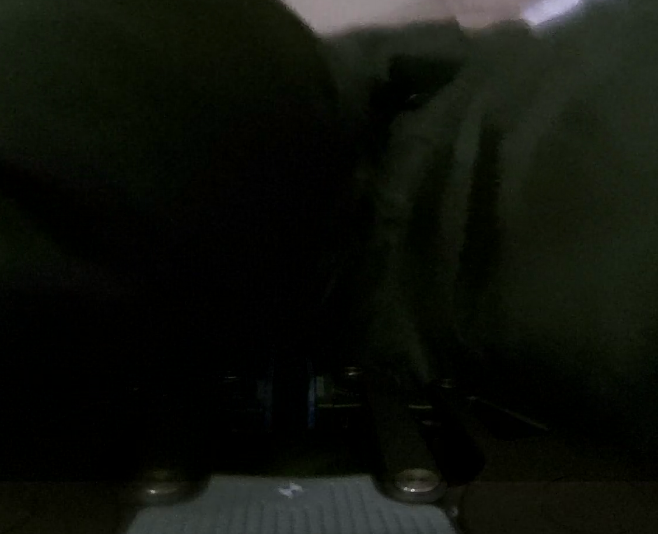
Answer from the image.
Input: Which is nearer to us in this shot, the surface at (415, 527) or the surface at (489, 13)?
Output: the surface at (415, 527)
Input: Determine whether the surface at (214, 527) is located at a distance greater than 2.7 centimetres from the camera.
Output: yes
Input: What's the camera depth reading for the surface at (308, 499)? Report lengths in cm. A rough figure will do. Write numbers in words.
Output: six centimetres
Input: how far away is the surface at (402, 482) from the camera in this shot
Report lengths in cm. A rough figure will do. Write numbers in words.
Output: six centimetres
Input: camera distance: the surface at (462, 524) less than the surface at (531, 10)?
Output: yes
